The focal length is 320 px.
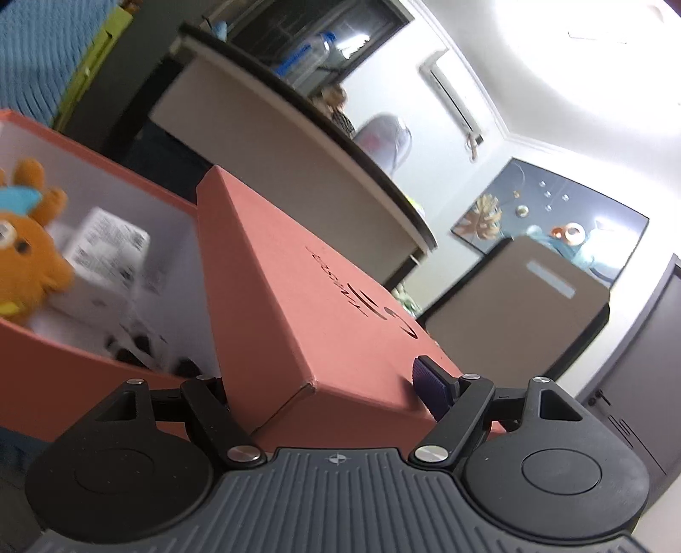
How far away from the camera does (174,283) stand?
14.17 inches

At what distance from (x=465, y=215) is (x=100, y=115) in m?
2.749

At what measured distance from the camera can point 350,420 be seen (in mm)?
101

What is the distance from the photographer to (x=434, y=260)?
8.694 ft

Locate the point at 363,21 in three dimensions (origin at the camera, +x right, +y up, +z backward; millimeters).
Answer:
(208, 2097, -1879)

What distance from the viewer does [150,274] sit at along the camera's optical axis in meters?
0.381

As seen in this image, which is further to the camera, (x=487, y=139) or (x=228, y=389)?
(x=487, y=139)

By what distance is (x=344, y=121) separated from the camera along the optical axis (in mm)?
631

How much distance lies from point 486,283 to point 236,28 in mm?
2252

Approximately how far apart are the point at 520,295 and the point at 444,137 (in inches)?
94.31

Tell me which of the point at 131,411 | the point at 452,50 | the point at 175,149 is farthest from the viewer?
the point at 452,50

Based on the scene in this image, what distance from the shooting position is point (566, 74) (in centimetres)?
134.3

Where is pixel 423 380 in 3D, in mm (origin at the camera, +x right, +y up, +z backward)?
(37, -41, -131)

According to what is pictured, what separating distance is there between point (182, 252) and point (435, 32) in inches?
109.35

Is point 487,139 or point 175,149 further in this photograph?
point 487,139

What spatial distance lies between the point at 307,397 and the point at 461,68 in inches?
115.40

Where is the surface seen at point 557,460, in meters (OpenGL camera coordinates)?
(0.048, -0.038, -0.049)

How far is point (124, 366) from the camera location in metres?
0.132

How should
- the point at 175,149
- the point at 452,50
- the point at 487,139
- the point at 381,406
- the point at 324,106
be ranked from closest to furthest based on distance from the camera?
the point at 381,406 → the point at 324,106 → the point at 175,149 → the point at 452,50 → the point at 487,139

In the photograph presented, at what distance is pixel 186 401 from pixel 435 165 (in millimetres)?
2910

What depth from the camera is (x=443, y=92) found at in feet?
7.303

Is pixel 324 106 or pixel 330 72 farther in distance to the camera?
pixel 330 72

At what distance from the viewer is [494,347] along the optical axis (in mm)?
569
